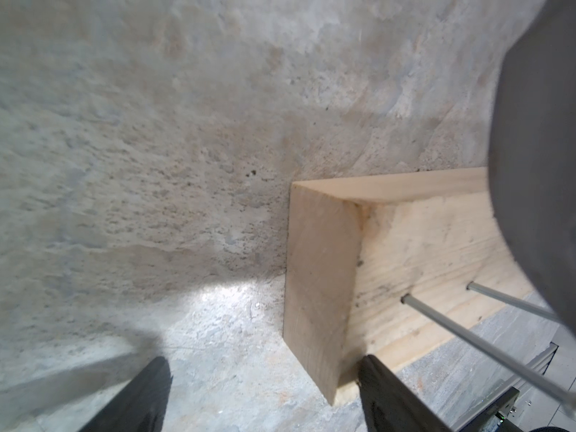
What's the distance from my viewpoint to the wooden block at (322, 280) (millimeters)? About 92 mm
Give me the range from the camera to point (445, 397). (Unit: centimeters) About 29.5 cm
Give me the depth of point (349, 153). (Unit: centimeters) About 11.4 cm
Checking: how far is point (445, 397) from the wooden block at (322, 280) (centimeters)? About 32.0 cm
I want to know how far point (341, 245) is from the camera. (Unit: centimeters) About 8.2 cm
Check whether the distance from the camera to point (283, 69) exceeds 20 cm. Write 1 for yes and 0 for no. 0
